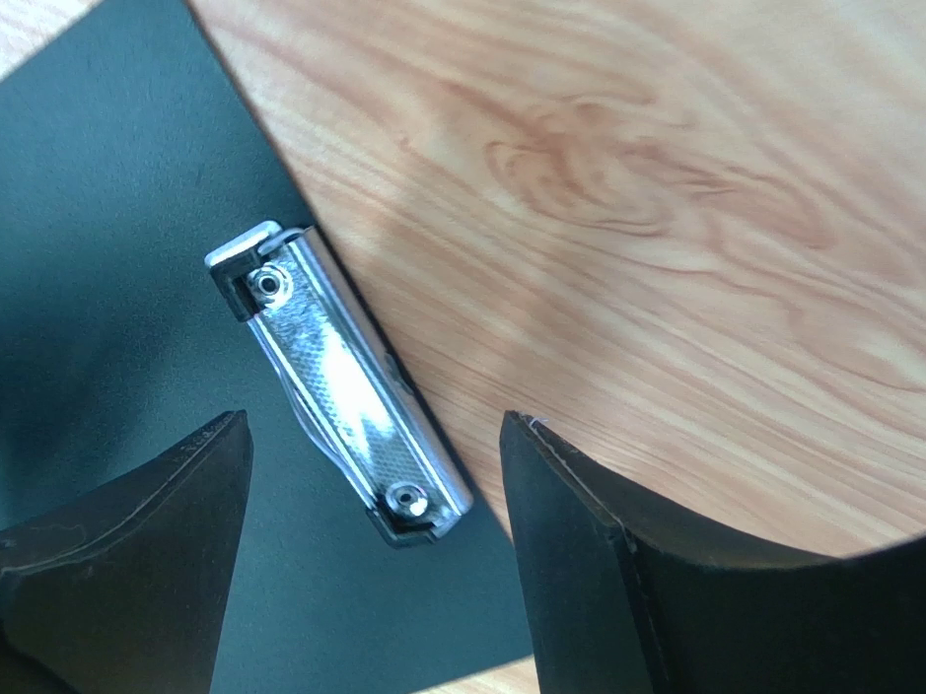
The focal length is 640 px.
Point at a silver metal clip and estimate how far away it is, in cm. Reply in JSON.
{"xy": [276, 269], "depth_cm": 16.0}
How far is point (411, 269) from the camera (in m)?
0.160
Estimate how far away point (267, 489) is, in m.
0.190
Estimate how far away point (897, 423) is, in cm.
16.5
